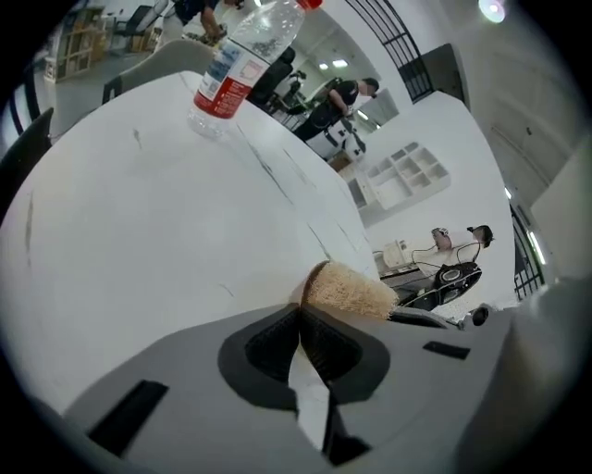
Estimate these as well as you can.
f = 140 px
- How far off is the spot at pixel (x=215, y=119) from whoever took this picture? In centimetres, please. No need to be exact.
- 13 cm.
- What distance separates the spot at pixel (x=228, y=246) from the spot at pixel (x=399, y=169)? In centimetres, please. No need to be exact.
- 277 cm.
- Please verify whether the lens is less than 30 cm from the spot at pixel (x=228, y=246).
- Yep.
